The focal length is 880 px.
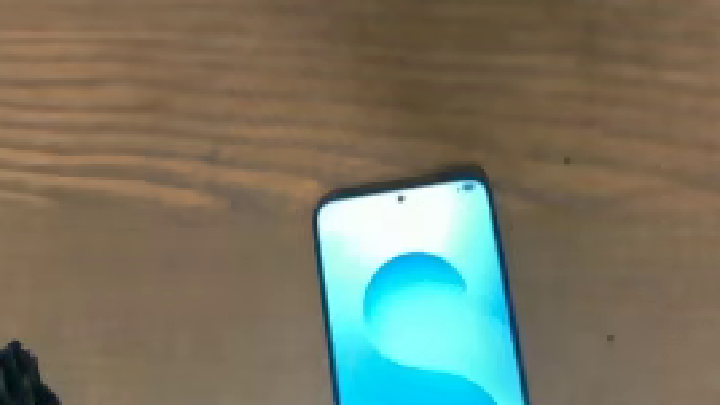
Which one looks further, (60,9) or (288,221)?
(60,9)

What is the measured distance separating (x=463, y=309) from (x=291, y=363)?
2.91 inches

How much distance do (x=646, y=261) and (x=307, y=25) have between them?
0.585 feet

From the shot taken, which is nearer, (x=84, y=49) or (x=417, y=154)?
(x=417, y=154)

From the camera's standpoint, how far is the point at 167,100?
15.39 inches

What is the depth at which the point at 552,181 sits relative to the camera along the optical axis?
0.367 meters

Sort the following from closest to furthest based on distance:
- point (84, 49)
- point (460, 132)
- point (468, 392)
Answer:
point (468, 392) < point (460, 132) < point (84, 49)

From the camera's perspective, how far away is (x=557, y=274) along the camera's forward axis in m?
0.360

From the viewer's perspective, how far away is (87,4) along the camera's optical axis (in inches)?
15.87

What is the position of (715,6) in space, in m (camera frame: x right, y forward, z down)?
(0.157, 0.370, -0.086)

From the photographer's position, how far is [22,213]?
38.9 cm

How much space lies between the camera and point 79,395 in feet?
1.227

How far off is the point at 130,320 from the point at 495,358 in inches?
5.99

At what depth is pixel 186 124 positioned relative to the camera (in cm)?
38.8

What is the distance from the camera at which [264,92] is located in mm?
386

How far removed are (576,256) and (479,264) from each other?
4.2cm

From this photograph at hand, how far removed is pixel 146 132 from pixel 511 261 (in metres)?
0.168

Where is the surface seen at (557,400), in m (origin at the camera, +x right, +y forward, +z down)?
(0.079, 0.353, 0.079)

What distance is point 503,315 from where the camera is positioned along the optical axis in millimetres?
351

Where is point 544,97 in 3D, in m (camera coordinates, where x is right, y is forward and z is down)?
(0.080, 0.373, -0.045)

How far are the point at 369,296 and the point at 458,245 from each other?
0.135 feet

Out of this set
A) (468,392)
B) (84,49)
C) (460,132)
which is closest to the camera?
(468,392)
